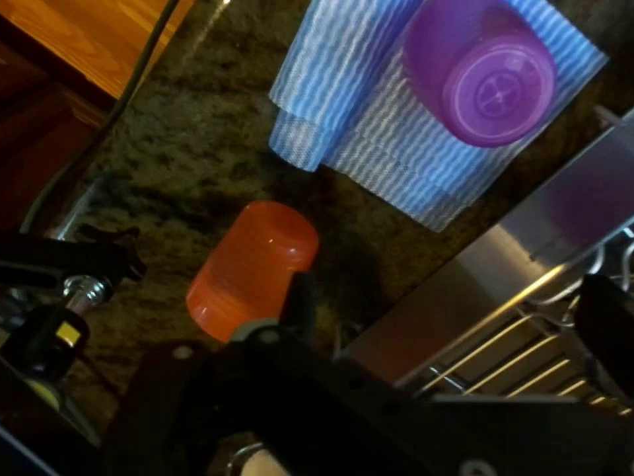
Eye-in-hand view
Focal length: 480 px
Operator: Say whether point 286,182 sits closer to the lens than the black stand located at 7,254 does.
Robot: Nope
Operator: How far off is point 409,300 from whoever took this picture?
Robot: 33.4 cm
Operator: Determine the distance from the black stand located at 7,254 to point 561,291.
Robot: 32.2 cm
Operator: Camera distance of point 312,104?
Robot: 29.0 cm
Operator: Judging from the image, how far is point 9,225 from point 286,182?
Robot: 70.4 cm
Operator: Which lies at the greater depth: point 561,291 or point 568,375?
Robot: Point 568,375
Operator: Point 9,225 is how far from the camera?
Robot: 86.0 cm
